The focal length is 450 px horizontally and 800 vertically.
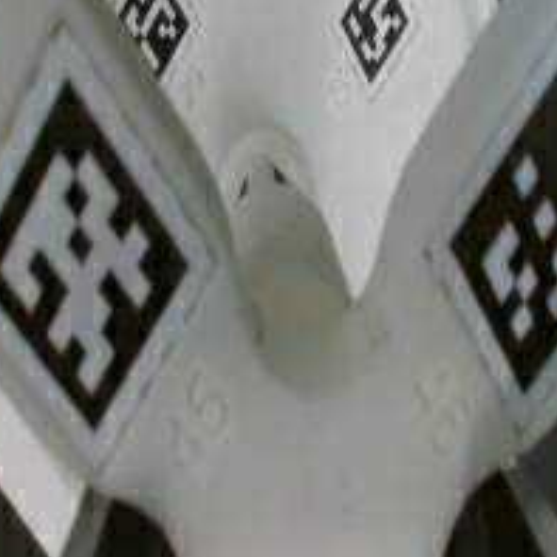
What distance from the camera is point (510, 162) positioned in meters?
0.060

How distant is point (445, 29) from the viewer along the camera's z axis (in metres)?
0.184

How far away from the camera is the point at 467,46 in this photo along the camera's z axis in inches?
7.34

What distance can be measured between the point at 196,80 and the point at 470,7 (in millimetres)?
111

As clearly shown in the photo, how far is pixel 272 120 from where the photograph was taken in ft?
0.614

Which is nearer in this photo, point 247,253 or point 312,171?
point 247,253

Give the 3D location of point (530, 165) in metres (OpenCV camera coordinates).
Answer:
(0.034, -0.009, 0.061)

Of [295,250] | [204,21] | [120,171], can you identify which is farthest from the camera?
[204,21]

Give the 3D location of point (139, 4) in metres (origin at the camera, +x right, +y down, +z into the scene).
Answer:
(-0.054, -0.060, 0.174)

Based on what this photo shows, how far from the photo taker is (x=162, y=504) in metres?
0.070

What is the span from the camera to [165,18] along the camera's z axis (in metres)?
0.176

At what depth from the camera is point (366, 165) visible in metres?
0.194

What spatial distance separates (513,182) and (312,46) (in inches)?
5.15

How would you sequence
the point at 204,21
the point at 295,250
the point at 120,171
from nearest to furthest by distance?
the point at 120,171 → the point at 295,250 → the point at 204,21

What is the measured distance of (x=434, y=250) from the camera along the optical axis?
0.206 ft

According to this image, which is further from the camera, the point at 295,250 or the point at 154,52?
the point at 154,52

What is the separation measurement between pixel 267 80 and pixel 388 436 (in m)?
0.130

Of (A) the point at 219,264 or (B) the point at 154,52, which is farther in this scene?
(B) the point at 154,52

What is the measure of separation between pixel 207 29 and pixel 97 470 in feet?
0.435

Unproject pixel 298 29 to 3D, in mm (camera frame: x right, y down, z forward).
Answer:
(8, -57, 180)

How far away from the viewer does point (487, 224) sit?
6.2cm

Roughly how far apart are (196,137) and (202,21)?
0.087 feet

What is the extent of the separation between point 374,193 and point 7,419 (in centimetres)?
16.1
